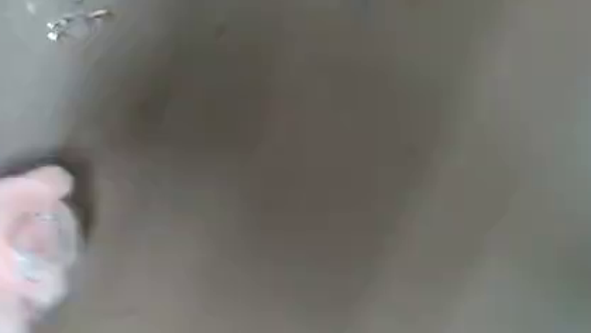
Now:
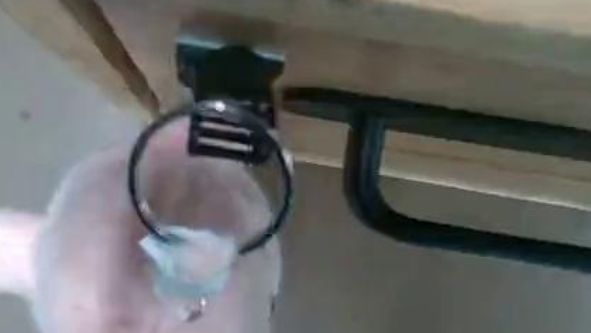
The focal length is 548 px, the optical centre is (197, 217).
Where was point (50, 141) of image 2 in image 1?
out of view
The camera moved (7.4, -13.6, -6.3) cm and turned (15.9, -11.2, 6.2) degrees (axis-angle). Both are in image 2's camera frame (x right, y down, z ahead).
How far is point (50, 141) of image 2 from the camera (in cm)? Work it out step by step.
In image 1: out of view, so can't triangulate
Estimated depth ~ 39.1 cm
